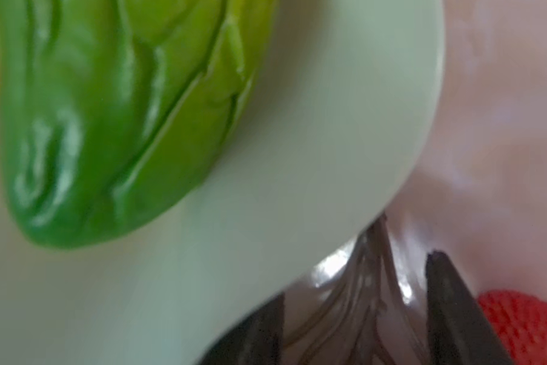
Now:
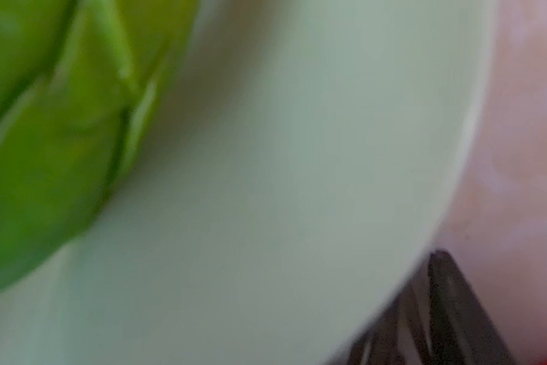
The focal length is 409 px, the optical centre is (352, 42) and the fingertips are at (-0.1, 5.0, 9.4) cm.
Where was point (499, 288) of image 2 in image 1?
[463, 263]
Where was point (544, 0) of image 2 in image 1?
[488, 40]
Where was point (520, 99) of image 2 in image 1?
[472, 114]
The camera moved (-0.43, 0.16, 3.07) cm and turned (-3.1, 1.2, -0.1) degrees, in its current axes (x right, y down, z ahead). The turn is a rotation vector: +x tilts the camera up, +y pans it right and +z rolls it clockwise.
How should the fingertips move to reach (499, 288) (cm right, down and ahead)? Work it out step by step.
Match in image 1: (463, 263)
Lens distortion: small
With the camera's turn undone = (463, 263) rotated by (3.1, -1.2, 0.1) degrees = (451, 234)
Parallax in y = 234 − 288 = -54 px
Pixels from centre = 234 − 42 = 192 px
Depth = (focal length × move down − pixels from centre × move ahead) / parallax = (409 × 0.16 − 192 × 3.07) / (-54) = (65.44 − 589.44) / (-54) = -524 / (-54) = 9.7 cm
Right of the camera ≈ 3.5 cm
Down from the camera ≈ 5.5 cm
Offset = (right, down, depth) − fingertips = (3.5, 5.5, 9.7) − (-0.1, 5.0, 9.4) = (3.6, 0.5, 0.3) cm
Is that point where the fingertips would close? maybe
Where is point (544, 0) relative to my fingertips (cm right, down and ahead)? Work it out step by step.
Match in image 1: (488, 40)
Lens distortion: small
With the camera's turn undone = (488, 40) rotated by (3.1, -1.2, 0.1) degrees = (479, 18)
Parallax in x = 479 − 544 = -65 px
Pixels from centre = 479 − 352 = 127 px
Depth = (focal length × move right − pixels from centre × move ahead) / parallax = (409 × (-0.43) − 127 × 3.07) / (-65) = (-175.87 − 389.89) / (-65) = -565.76 / (-65) = 8.7 cm
Right of the camera = (x − centre x) × depth / focal length = (544 − 352) × 8.7 / 409 = 4.1 cm
Down from the camera = (y − centre y) × depth / focal length = (0 − 42) × 8.7 / 409 = -0.9 cm
Offset = (right, down, depth) − fingertips = (4.1, -0.9, 8.7) − (-0.1, 5.0, 9.4) = (4.2, -5.9, -0.7) cm
Is that point where the fingertips would close? no
